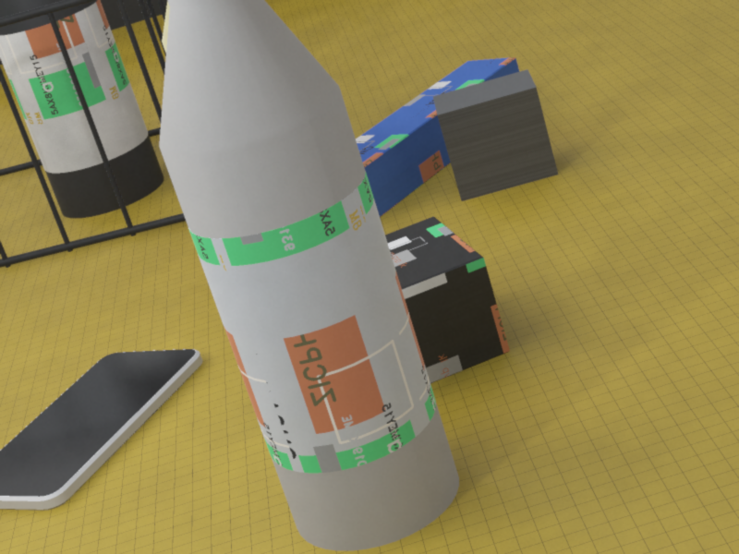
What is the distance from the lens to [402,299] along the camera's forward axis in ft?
2.032

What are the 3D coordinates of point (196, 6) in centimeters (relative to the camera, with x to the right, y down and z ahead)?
(-6.6, -10.3, 56.1)

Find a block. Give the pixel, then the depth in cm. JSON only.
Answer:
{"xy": [495, 135], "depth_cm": 95.6}

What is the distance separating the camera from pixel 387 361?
0.606 m

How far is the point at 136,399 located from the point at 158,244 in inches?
10.66

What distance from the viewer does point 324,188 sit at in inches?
22.62

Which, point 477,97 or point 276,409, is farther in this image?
point 477,97

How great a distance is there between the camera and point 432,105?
1054 mm

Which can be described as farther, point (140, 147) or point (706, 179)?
point (140, 147)

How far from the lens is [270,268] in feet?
1.899

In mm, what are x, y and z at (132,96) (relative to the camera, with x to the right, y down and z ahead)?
(-189, -144, 1180)

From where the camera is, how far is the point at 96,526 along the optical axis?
0.714 m

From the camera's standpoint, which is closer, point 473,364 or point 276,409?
point 276,409

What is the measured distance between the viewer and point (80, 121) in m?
1.145

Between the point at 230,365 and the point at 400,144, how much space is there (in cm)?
23.6

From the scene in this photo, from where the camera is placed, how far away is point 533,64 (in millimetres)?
1212

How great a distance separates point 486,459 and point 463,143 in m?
0.335

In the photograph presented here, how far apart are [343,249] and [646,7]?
76.0 cm
